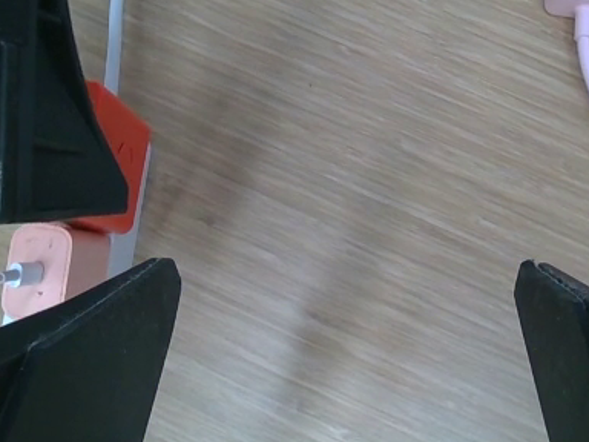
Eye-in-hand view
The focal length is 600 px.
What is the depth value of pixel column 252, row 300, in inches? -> 13.2 in
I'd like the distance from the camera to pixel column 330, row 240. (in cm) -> 33.4 cm
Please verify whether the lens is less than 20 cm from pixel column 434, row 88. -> no
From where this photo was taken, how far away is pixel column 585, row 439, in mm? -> 104 mm
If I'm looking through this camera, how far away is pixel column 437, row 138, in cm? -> 33.7 cm
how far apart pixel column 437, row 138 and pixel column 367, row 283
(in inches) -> 3.6 in
